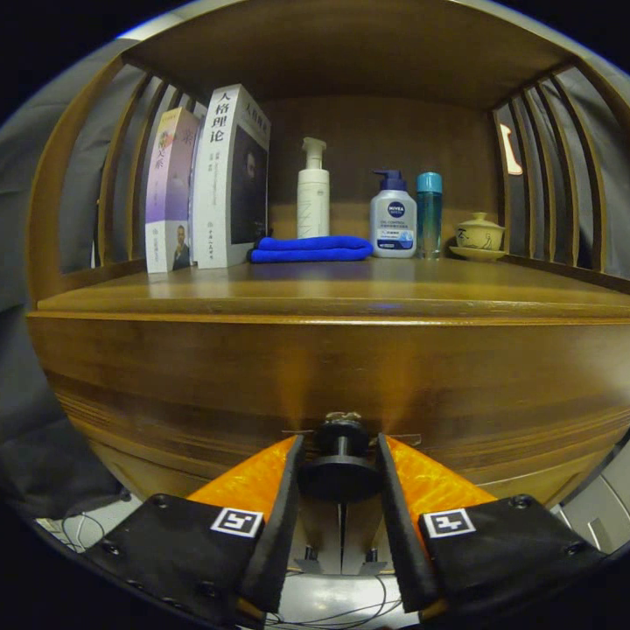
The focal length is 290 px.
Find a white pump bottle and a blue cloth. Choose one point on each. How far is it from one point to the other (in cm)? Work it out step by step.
White pump bottle: pixel (311, 176), depth ≈ 32.2 cm
Blue cloth: pixel (323, 248), depth ≈ 30.3 cm
Offset in the image plane ≈ 12.6 cm
Depth offset = 32.2 − 30.3 = 1.9 cm
Straight-line distance = √(offset in the image plane² + depth offset²) = √(12.6² + 1.9²) = 12.7 cm
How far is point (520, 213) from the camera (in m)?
0.369
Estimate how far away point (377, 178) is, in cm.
41.7
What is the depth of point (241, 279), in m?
0.191
